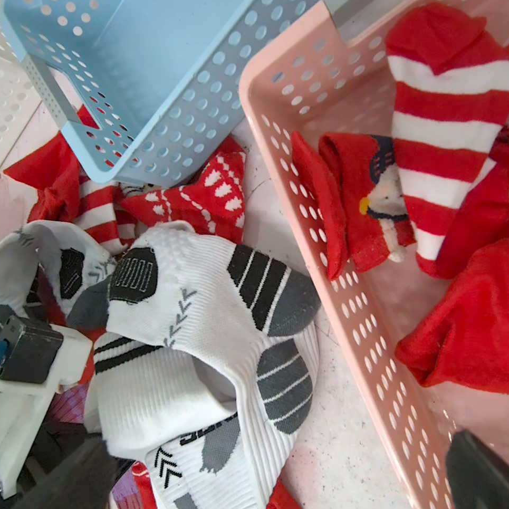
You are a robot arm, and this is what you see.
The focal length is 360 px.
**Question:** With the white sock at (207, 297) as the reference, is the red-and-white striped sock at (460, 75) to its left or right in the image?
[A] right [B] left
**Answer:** A

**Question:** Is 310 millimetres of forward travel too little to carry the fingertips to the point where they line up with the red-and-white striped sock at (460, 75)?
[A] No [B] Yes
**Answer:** A

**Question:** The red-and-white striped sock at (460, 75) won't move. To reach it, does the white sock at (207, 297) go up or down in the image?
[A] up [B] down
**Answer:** A

